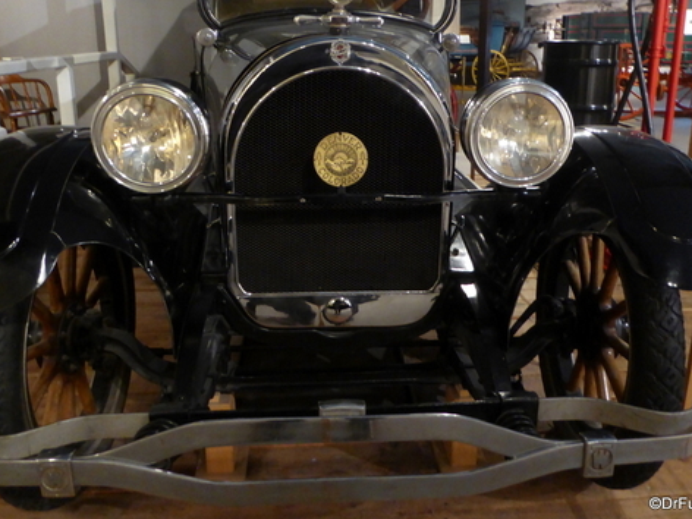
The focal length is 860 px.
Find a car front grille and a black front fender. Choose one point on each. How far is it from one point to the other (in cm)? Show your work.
Car front grille: pixel (339, 226), depth ~ 254.9 cm
Black front fender: pixel (13, 223), depth ~ 234.5 cm
Offset in the image plane ~ 88.7 cm
Depth offset = 254.9 - 234.5 = 20.4 cm
Straight-line distance = sqrt(offset in the image plane**2 + depth offset**2) = sqrt(88.7**2 + 20.4**2) = 91.0 cm
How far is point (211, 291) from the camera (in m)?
2.63
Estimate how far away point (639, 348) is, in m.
2.49
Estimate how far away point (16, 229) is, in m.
2.34
